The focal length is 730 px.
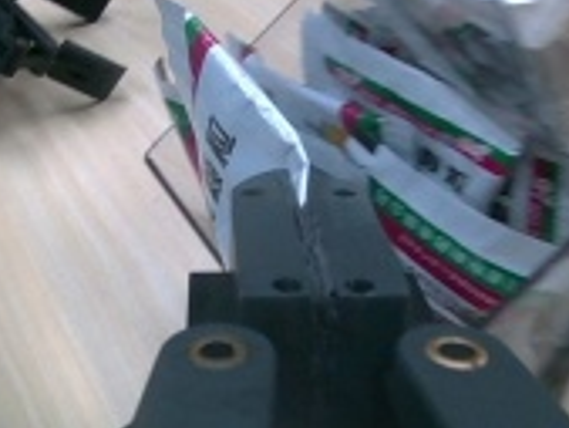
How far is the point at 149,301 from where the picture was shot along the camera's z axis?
0.306m

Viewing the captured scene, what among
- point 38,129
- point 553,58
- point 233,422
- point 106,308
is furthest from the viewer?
point 38,129

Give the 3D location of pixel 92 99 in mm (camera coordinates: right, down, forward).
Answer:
(-111, -66, 415)

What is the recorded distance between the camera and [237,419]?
6.2 cm

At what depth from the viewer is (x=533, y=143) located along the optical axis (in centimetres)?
18.3

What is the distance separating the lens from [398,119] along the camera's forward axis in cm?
19.4

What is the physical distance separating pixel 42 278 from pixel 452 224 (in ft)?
0.663

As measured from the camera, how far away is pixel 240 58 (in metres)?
0.232

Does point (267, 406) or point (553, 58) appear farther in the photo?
point (553, 58)

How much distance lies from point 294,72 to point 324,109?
0.025m

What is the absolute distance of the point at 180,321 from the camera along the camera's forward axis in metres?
0.296

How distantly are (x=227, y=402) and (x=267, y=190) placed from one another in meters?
0.047

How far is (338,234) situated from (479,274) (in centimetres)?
10.6

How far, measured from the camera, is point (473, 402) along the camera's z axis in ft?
0.215

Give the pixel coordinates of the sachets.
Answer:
(240, 129)

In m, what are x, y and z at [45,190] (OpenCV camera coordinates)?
(-0.121, -0.012, 0.363)

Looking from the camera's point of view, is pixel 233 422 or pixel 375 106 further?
pixel 375 106

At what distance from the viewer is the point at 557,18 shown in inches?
4.83
